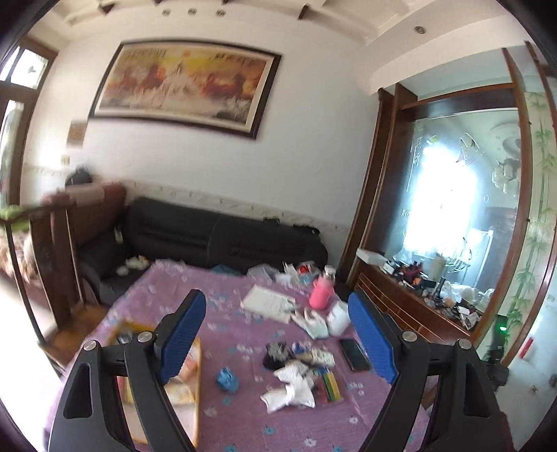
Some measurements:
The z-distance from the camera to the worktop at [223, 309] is 27.5 in.
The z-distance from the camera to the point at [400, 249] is 60.6 in.
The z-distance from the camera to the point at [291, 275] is 61.2 in.
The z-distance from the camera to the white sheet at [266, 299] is 32.9 in.
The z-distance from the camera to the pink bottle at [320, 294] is 33.2 in.
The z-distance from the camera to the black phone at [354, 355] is 23.4 in.
